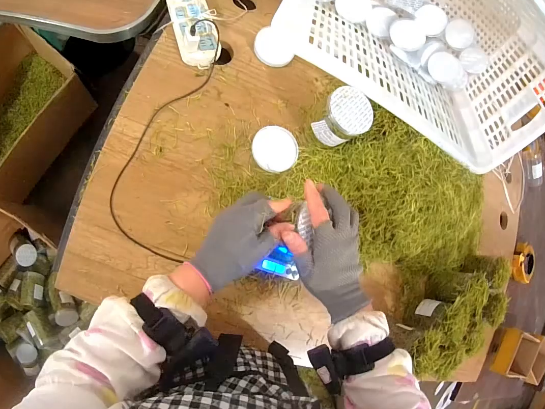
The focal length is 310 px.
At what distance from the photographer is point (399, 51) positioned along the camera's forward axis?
651 millimetres

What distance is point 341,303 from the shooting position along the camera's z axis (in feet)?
1.236

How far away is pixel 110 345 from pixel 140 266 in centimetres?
22.7

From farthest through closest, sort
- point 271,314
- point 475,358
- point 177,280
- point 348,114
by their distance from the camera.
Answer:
point 475,358 → point 271,314 → point 348,114 → point 177,280

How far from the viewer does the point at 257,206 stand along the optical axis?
366mm

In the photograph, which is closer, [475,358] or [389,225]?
[389,225]

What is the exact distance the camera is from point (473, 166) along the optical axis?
581mm

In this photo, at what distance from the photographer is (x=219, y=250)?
1.132 feet

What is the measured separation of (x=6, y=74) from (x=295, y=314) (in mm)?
1486

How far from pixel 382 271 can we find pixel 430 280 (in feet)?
0.546

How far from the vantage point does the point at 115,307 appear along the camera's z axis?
0.295 meters

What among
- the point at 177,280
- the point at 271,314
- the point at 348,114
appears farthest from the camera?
the point at 271,314

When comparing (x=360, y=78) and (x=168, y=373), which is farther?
(x=360, y=78)

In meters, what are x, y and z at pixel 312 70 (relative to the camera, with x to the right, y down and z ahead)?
(0.090, -0.281, 0.617)

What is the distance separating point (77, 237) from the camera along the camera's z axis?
448 millimetres

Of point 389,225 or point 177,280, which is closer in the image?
point 177,280

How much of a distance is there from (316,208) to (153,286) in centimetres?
22.1

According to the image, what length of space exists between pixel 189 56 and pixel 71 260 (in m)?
0.415

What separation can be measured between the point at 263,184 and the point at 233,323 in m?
0.255

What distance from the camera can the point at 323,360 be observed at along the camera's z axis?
1.216 ft

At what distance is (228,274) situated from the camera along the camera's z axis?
13.35 inches

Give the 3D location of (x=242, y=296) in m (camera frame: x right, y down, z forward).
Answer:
(-0.051, 0.161, 0.534)

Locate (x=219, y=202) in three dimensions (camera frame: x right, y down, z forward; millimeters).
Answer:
(-90, -4, 530)
